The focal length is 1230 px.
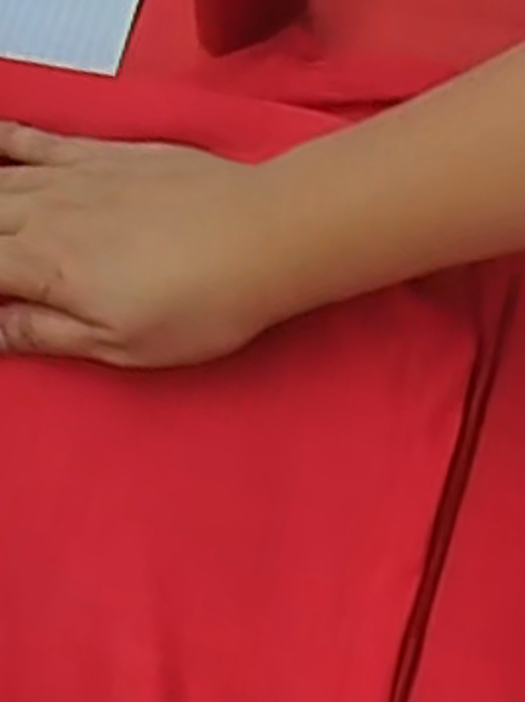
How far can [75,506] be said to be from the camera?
0.455 meters

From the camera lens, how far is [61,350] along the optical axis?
0.479 meters

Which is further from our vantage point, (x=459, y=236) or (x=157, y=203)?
(x=157, y=203)

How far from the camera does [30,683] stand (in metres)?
0.435

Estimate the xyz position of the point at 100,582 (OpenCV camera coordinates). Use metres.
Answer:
(-0.058, 0.083, 0.449)

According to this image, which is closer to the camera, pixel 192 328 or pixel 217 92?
pixel 192 328

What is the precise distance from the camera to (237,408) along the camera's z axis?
46.6cm

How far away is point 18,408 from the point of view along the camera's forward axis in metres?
0.476

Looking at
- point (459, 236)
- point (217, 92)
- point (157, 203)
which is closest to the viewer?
point (459, 236)

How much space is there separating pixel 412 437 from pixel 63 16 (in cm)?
26.9

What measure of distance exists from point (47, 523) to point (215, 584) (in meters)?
0.065

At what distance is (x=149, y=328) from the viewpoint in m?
0.455

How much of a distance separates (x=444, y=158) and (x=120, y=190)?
0.128m

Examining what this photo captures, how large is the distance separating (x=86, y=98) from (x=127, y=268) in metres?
0.106

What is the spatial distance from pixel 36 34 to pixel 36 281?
16.9cm

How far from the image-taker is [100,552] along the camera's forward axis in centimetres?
45.1

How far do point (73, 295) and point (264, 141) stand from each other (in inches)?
4.29

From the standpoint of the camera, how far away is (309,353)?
0.471 m

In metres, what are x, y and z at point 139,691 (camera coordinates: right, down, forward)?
(-0.043, 0.120, 0.440)

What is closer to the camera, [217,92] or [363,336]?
[363,336]

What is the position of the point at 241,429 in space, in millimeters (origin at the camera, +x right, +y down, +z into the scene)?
(-8, 30, 464)

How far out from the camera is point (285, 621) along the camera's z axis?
451 millimetres

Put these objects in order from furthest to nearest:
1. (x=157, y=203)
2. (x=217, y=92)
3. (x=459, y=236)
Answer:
(x=217, y=92)
(x=157, y=203)
(x=459, y=236)
